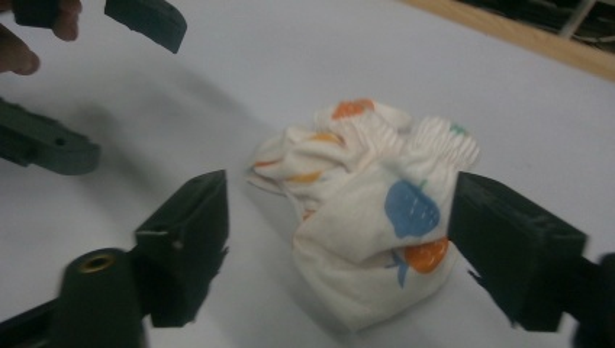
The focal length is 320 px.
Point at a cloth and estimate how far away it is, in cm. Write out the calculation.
Pixel: (364, 170)
Endpoints: (293, 247), (476, 146)
Apparent size = sqrt((476 - 293)^2 + (247 - 146)^2) = 209 px
Physical size ≈ 10.0 cm
Distance = focal length * physical size / apparent size = 320 * 10.0 / 209 = 15.3 cm
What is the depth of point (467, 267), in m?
0.172
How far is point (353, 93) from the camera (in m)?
0.263
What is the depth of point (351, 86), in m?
0.269
